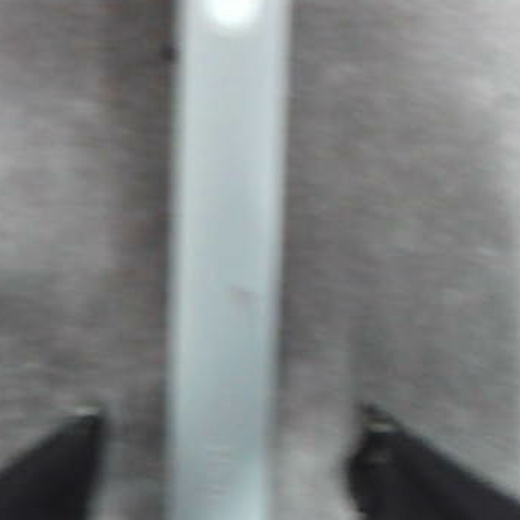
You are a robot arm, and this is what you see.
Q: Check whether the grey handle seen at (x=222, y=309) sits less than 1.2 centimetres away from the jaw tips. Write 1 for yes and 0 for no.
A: 0
